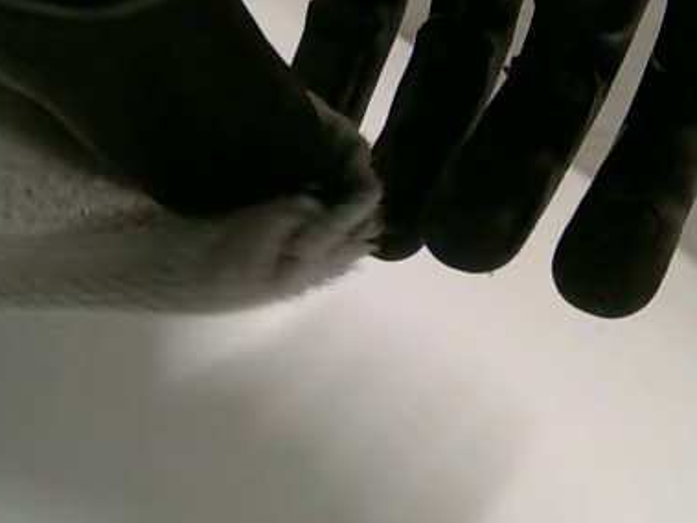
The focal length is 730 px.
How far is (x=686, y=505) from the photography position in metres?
0.358

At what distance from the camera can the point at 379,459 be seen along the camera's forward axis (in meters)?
0.304

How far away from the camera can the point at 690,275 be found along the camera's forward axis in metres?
0.595

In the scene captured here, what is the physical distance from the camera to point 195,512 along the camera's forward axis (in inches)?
9.70

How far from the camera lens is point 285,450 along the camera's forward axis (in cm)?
28.5

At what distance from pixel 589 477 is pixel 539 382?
0.203ft

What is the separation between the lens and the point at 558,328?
43.9cm

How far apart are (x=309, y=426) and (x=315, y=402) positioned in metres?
0.014

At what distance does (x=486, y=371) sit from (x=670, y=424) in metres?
0.124

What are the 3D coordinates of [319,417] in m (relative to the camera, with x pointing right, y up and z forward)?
(-0.012, -0.066, 0.306)

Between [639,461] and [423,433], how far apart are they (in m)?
0.131

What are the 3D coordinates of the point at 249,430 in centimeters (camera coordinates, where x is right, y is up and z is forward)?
(-3.9, -6.6, 28.3)

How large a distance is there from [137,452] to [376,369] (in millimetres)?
128

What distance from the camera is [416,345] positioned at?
1.214 ft

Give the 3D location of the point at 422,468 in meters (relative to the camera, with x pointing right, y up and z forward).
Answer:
(0.032, -0.090, 0.310)

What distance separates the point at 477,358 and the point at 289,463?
141 millimetres

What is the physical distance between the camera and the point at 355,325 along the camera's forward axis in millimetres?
359

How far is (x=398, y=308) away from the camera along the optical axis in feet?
1.257
